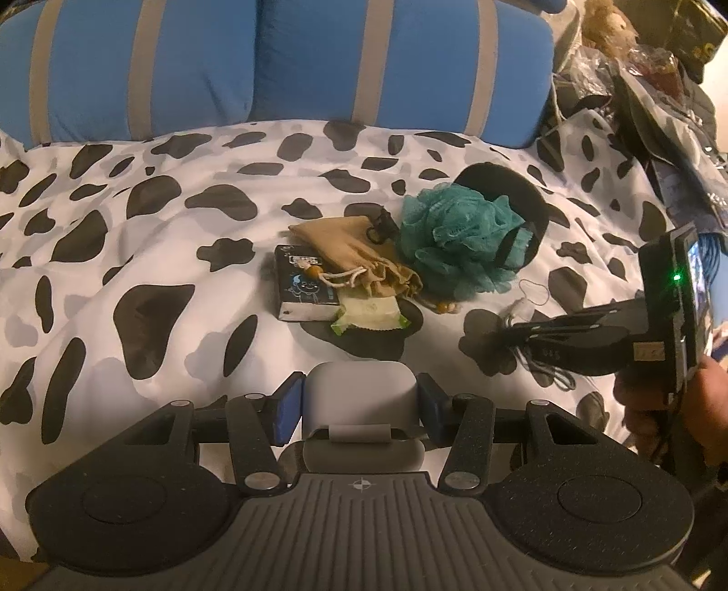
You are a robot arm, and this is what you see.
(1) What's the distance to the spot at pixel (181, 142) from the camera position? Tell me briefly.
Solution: The z-distance from the camera to the spot at pixel (181, 142) is 443 millimetres.
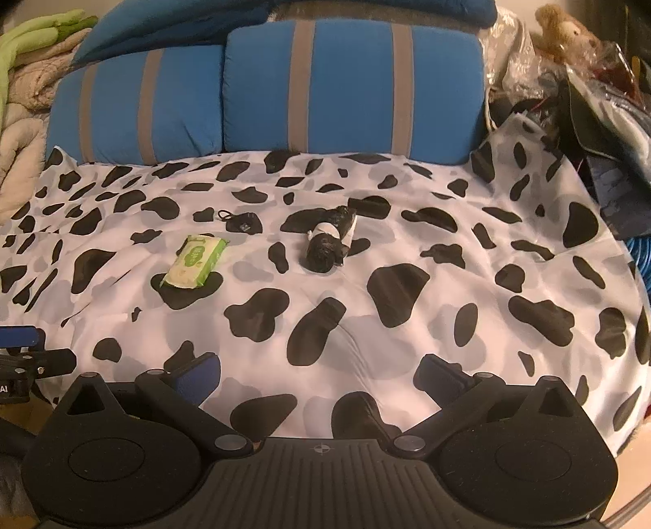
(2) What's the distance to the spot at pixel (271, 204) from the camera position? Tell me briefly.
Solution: The z-distance from the camera to the spot at pixel (271, 204) is 498 millimetres.
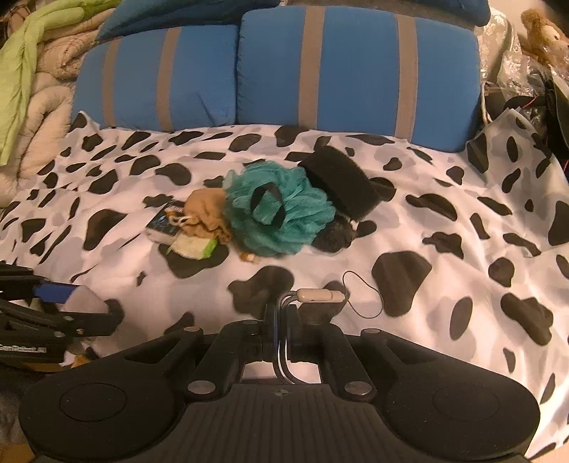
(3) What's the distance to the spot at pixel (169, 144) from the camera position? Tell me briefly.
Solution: The z-distance from the camera to the spot at pixel (169, 144) is 604 millimetres.
